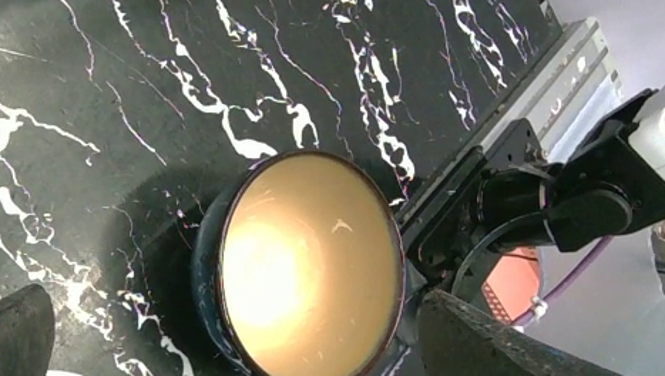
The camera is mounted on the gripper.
1. Is the camera more than 40 cm away from the point at x=660, y=74?
Yep.
2. How far away does the point at x=74, y=286 sit from the point where this was shot, in cm?
Roughly 28.4 cm from the viewpoint.
3. Please report the distance between the lens and the point at x=497, y=29. I need it in cm.
Looks like 57.7 cm.
4. In the actual world, the point at x=74, y=286 is how far from the point at x=356, y=210, in cm?
Estimated: 15.5 cm.
5. Between the point at x=356, y=210 and the point at x=521, y=153, what's closest to the camera?
That would be the point at x=356, y=210.
6. Length of the straight line joining the point at x=660, y=74 and the point at x=521, y=153, in cm?
Somewhere around 23.4 cm.
